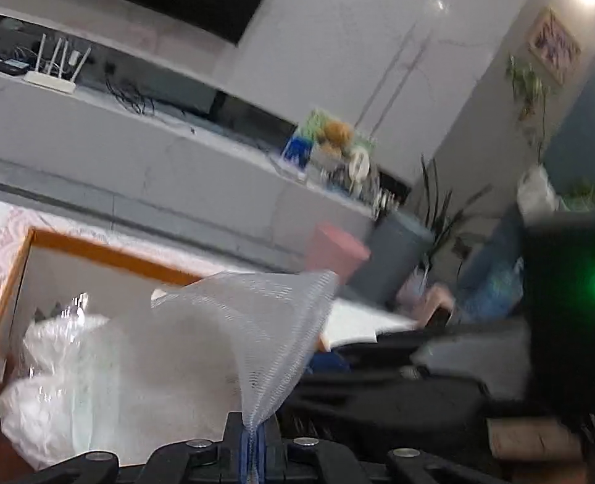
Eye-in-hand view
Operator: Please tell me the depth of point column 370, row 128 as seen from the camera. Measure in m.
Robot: 2.141 metres.
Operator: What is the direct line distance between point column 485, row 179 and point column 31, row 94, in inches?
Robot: 90.8 inches.
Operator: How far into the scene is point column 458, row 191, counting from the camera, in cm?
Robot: 250.6 centimetres.
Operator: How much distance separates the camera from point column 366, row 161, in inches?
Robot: 84.8 inches.
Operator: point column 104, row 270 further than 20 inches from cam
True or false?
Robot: False.
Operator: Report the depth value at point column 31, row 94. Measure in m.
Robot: 1.332 metres.
